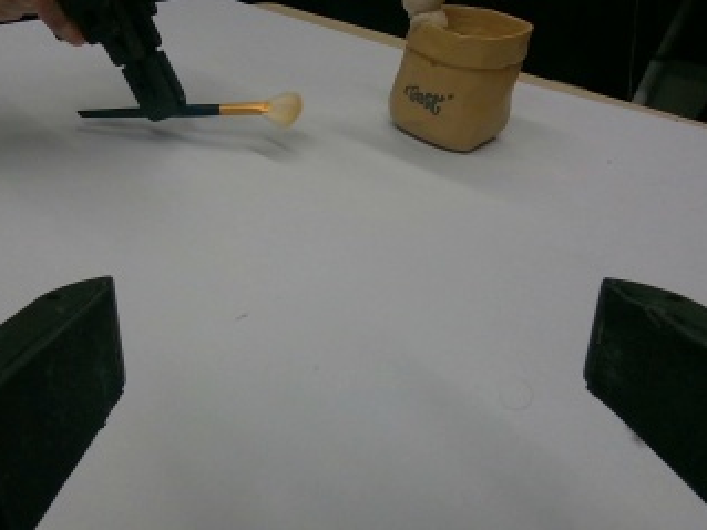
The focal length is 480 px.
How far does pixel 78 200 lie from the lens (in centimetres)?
26.5

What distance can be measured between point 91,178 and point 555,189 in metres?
0.290

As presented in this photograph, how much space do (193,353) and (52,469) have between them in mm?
131

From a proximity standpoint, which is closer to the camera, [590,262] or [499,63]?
[590,262]

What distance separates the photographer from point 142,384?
17.7 centimetres

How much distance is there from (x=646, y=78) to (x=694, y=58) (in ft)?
0.400

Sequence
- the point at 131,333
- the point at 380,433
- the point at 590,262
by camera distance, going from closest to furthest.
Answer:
the point at 380,433
the point at 131,333
the point at 590,262

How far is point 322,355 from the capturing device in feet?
0.648

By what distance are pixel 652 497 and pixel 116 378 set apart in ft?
0.567

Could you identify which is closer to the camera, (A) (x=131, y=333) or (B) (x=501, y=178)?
(A) (x=131, y=333)

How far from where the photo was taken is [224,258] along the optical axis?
237 mm

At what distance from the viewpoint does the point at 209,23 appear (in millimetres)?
553

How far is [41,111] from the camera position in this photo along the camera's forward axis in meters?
0.347

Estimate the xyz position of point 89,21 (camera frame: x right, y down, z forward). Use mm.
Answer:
(-151, -140, 261)

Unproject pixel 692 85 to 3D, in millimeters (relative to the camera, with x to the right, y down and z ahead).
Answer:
(926, -493, 1397)

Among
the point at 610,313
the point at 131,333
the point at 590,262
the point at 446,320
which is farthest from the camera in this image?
the point at 590,262

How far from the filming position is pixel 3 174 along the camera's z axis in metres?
0.279

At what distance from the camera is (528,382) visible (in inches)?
7.77

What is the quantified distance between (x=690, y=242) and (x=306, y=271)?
215 millimetres

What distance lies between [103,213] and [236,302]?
0.106 m

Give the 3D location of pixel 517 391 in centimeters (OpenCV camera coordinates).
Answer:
(6.3, 4.9, 19.4)

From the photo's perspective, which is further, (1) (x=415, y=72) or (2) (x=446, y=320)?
(1) (x=415, y=72)

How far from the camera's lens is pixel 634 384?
86 millimetres
